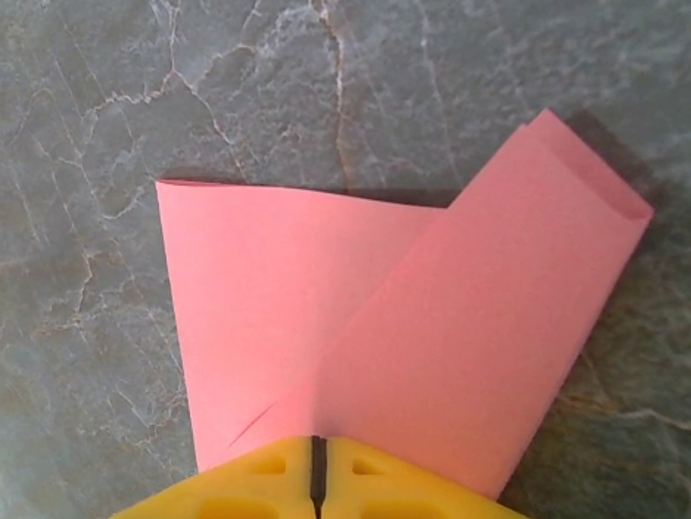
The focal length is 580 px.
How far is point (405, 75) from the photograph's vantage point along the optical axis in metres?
0.066

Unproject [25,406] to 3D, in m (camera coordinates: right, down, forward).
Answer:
(-0.106, 0.049, 0.187)

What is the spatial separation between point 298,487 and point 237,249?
0.038 m

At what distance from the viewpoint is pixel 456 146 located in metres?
0.065

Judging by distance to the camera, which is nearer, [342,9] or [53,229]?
[342,9]

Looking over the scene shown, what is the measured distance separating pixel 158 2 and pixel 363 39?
40mm

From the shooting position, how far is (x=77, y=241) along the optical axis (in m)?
0.129

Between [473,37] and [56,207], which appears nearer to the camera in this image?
[473,37]

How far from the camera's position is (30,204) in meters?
0.140

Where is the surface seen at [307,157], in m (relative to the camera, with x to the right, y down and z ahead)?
(-0.005, -0.014, 0.079)

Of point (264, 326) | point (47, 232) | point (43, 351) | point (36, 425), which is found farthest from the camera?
point (36, 425)

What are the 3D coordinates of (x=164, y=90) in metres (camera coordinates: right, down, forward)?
(-0.030, -0.028, 0.094)

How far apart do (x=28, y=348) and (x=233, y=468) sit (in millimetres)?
121

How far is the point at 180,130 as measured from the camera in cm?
9.5

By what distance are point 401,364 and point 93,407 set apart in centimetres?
10.8

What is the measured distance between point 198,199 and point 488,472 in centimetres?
6.1

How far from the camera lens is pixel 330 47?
0.072 meters

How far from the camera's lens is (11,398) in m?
0.195

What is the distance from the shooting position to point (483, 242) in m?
0.066

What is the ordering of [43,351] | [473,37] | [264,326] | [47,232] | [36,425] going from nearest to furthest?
1. [473,37]
2. [264,326]
3. [47,232]
4. [43,351]
5. [36,425]

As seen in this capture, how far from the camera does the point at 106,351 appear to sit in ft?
0.447

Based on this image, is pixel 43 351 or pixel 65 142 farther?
pixel 43 351

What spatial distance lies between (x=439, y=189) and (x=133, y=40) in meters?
0.062
